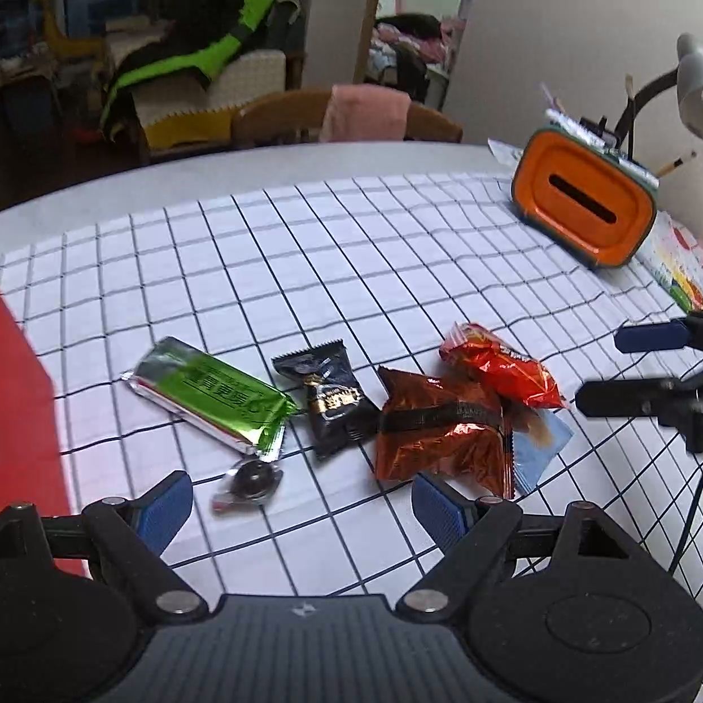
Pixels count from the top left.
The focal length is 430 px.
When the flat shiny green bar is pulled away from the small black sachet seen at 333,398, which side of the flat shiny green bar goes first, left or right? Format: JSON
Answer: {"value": "left"}
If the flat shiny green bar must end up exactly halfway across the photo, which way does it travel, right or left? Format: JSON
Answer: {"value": "right"}
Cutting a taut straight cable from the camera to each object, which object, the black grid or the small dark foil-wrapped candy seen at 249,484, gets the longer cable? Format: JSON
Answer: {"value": "the black grid"}
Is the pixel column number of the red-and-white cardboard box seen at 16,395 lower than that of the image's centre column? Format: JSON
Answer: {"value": "yes"}
